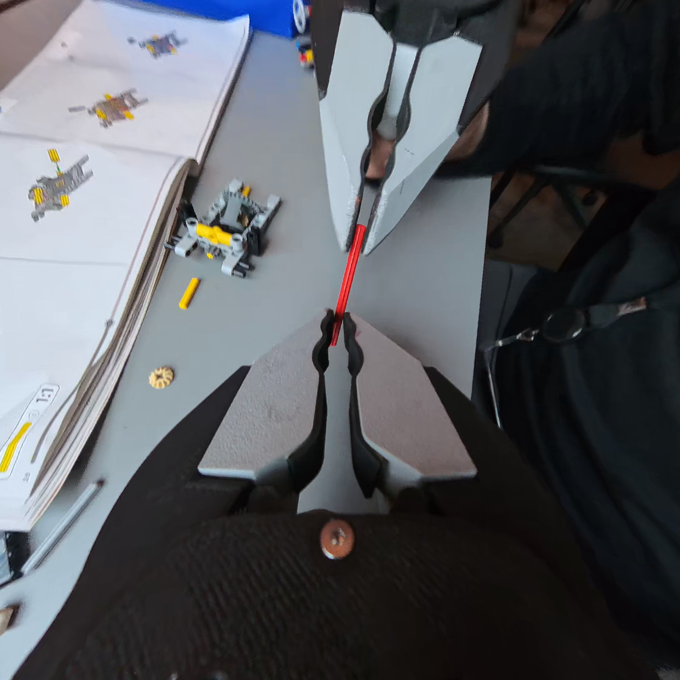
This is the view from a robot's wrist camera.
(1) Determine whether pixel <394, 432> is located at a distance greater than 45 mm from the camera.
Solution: Yes
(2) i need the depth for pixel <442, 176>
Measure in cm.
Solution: 28 cm
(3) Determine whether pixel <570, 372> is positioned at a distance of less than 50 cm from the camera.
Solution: Yes
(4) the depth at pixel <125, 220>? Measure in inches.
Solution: 8 in
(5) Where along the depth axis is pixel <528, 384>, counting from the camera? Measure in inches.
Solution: 10 in
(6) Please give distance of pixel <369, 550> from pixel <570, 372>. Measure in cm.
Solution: 25 cm
